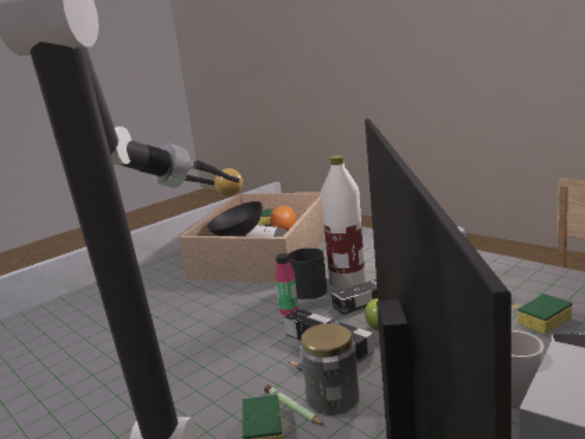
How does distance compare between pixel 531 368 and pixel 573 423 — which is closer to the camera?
pixel 573 423

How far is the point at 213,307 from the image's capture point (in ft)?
4.208

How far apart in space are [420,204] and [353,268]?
33.91 inches

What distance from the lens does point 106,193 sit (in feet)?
1.744

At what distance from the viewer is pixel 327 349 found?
84.5 centimetres

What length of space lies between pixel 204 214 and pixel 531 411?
119.5 centimetres

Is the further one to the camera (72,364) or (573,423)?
(72,364)

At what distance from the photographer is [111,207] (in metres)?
0.540

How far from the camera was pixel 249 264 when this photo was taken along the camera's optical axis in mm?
1384

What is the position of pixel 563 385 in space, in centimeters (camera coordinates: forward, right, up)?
(77.0, 36.4, -22.4)

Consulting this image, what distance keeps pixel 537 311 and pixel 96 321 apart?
0.949 m

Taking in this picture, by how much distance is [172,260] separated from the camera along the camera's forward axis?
1.602m

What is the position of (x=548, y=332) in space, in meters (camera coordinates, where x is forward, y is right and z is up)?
(1.048, 0.470, -0.209)

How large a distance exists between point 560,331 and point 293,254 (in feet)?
1.878

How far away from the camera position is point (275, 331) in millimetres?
1151

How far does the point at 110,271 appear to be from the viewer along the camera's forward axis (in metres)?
0.560

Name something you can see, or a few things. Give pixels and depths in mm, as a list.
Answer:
- sponge [545, 313]: 1053 mm
- bottle [285, 285]: 1187 mm
